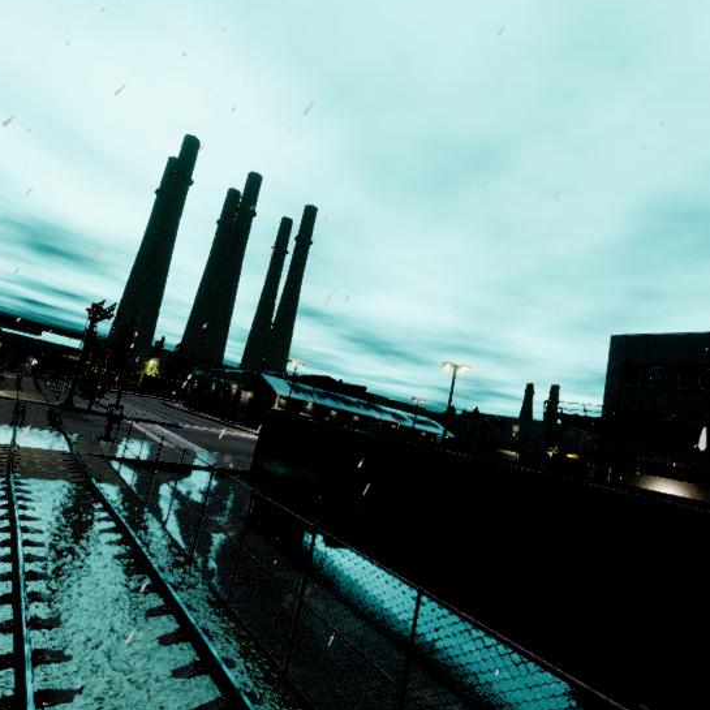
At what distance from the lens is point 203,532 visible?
1166 centimetres

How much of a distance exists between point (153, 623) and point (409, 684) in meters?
4.37

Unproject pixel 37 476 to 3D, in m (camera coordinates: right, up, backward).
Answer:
(-9.89, -3.78, -12.30)

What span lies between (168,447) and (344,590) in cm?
1749

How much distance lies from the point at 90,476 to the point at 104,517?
12.0ft

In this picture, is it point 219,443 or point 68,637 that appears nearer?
point 68,637

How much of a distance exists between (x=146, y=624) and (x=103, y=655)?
3.00ft

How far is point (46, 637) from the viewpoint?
5259mm

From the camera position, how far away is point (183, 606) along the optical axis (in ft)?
21.1

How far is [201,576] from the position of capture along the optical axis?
8.39 metres

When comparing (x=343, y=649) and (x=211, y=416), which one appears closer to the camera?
(x=343, y=649)

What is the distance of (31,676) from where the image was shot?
428cm

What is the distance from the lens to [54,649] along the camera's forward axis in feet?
16.7

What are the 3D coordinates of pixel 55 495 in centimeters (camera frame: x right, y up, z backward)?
(-826, -389, -1092)

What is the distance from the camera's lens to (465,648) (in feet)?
29.1

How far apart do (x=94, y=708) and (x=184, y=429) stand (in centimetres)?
3797

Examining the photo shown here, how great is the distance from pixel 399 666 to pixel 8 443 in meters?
16.9

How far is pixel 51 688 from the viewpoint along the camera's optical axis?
4.48 meters

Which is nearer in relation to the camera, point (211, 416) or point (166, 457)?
point (166, 457)

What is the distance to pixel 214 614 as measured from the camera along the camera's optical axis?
22.9ft

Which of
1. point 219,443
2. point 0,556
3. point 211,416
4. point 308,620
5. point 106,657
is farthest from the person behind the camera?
point 211,416

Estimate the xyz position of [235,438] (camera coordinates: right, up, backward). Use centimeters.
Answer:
(-1241, -860, -4164)

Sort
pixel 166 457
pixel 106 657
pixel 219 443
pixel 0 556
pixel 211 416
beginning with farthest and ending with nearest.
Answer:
pixel 211 416, pixel 219 443, pixel 166 457, pixel 0 556, pixel 106 657
